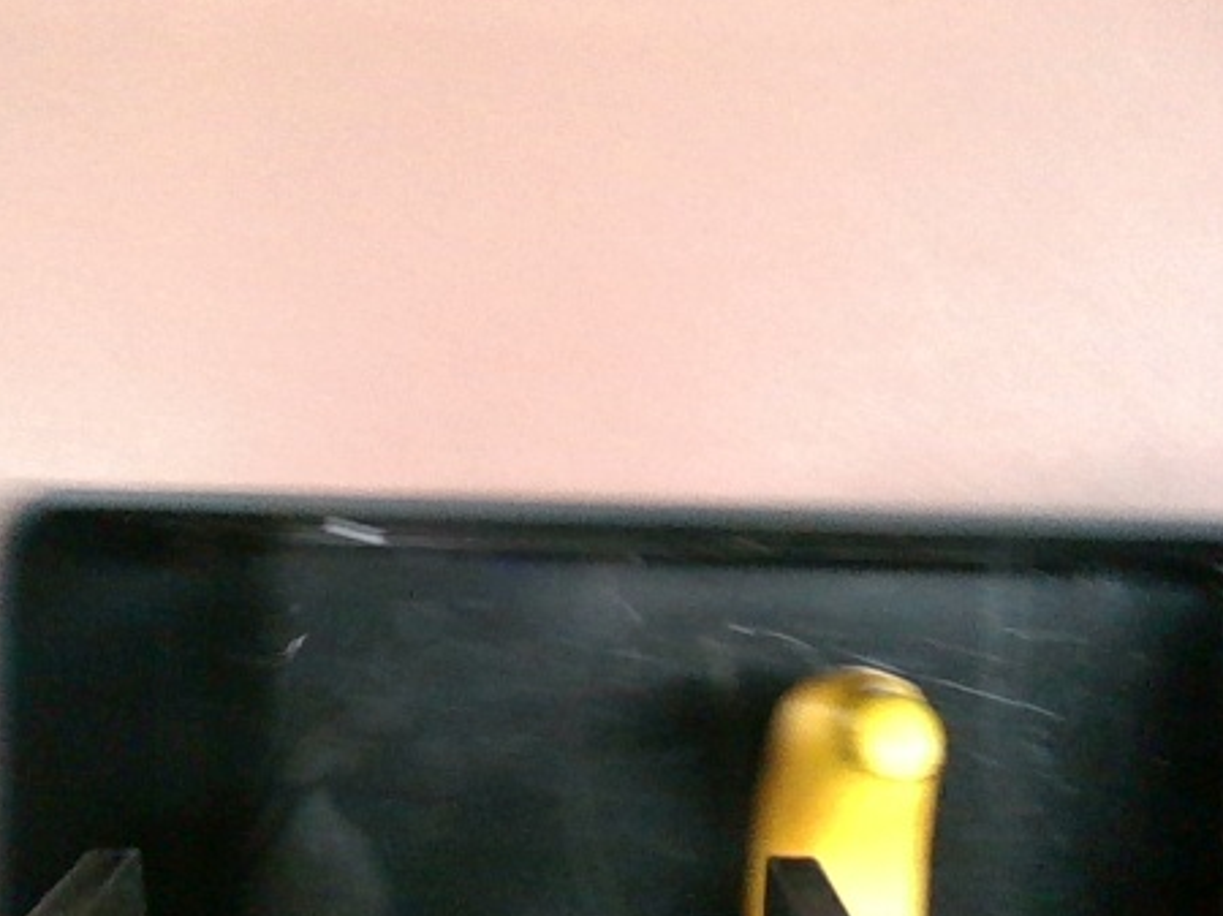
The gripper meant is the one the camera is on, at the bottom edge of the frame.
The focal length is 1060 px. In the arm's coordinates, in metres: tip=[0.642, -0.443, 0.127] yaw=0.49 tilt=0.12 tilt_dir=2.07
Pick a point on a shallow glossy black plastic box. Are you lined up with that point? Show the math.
Shallow glossy black plastic box: pixel (539, 670)
Spot straight below the gripper: (484, 754)
Gap right in the picture ≈ 0.015 m
Gap up in the picture ≈ 0.024 m
Picture right, in the arm's axes = (cos(yaw), sin(yaw)) = (cos(0.49), sin(0.49)) = (0.882, 0.471)
Picture up, in the arm's axes = (-sin(yaw), cos(yaw)) = (-0.471, 0.882)
Move = gap right × picture right + gap up × picture up = 0.015 × (0.882, 0.471) + 0.024 × (-0.471, 0.882) = (0.002, 0.028) m
Goal = tip + move = (0.642, -0.443) + (0.002, 0.028) = (0.644, -0.415) m
Length of the move = √(0.002² + 0.028²) = 0.028 m
Lined up (within 0.02 m)? 0.028 ≥ 0.02, so no
